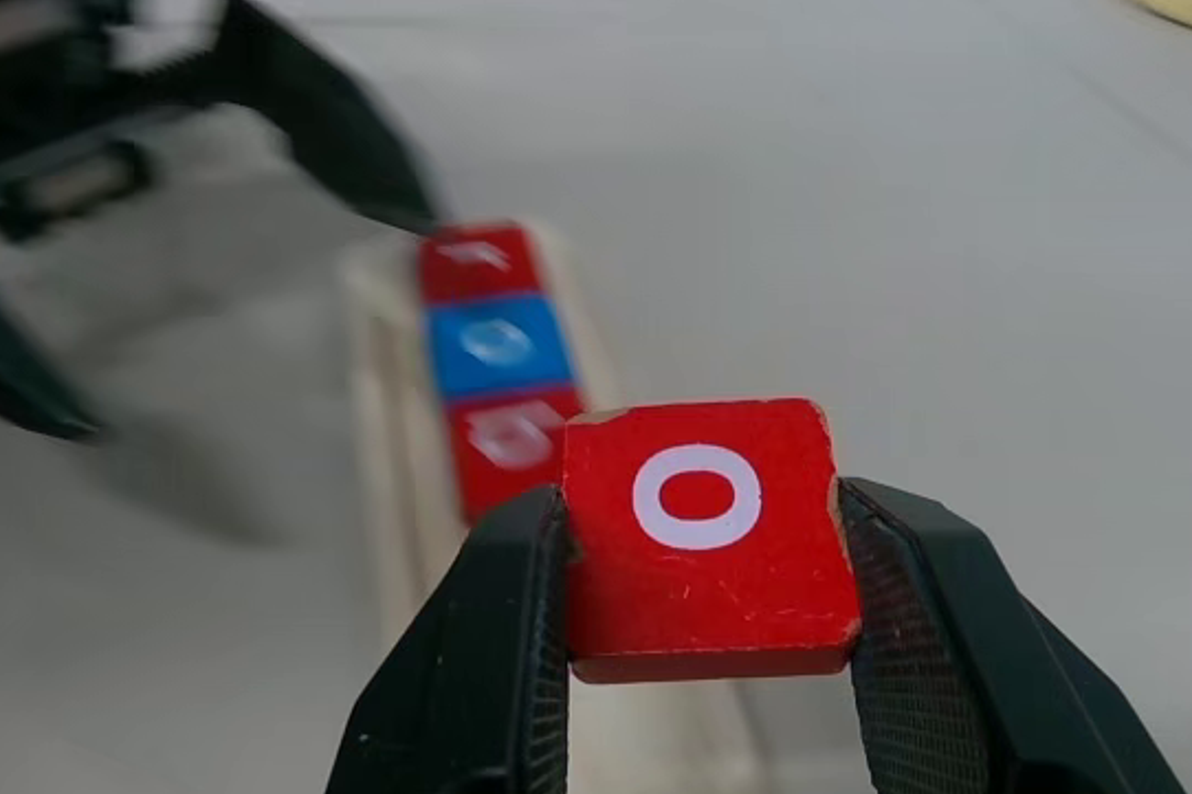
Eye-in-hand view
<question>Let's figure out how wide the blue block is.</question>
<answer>Roughly 31 mm</answer>
